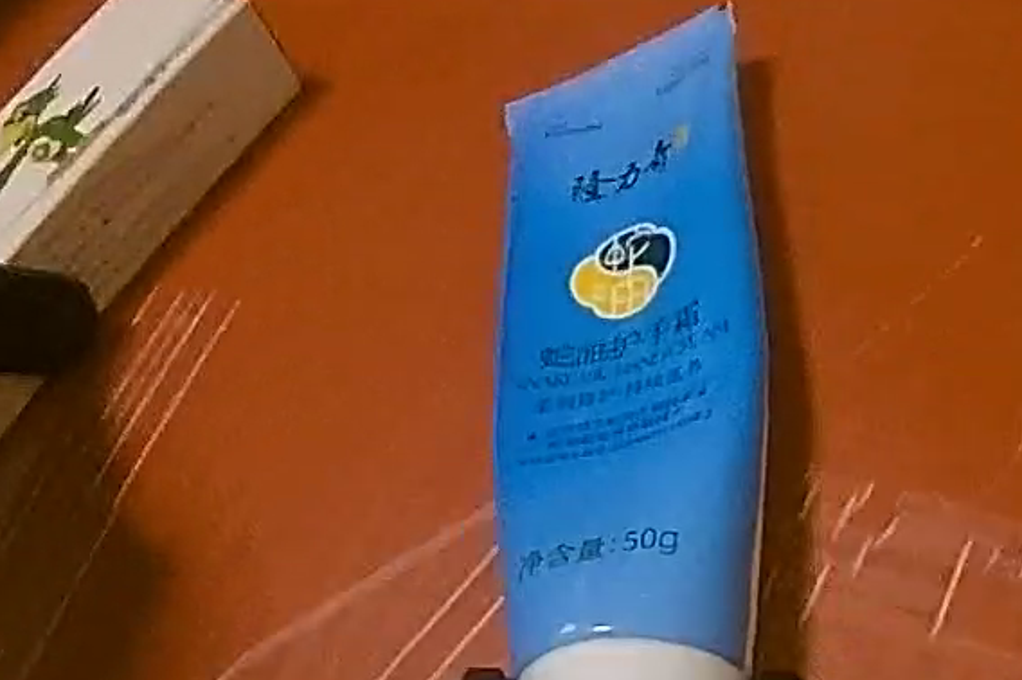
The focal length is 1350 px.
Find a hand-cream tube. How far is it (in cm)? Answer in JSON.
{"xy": [632, 319], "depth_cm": 17.3}
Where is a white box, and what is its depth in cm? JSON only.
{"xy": [112, 141], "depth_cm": 24.0}
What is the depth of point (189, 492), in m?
0.226
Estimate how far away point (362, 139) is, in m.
0.259
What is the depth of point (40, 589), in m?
0.224
